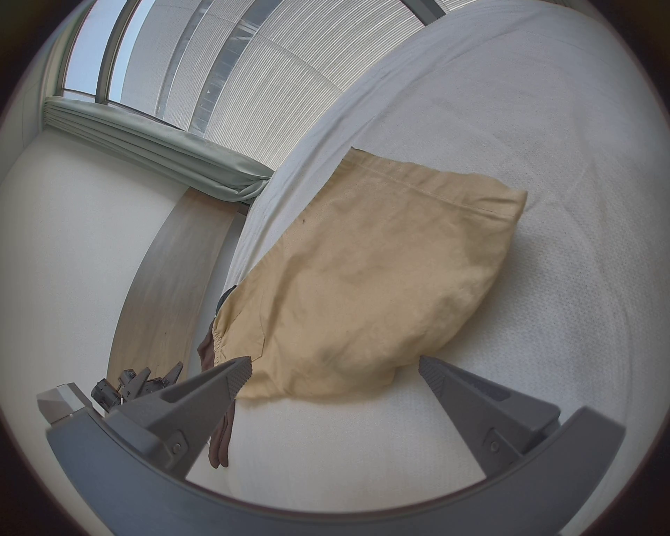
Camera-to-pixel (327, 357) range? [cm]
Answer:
12.1 cm
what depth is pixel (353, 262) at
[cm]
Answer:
16.3 cm
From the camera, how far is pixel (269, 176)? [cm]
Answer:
109.5 cm
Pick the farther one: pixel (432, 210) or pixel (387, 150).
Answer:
pixel (387, 150)
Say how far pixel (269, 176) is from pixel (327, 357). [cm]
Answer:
126.5 cm
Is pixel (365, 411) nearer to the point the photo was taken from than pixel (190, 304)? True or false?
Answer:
true
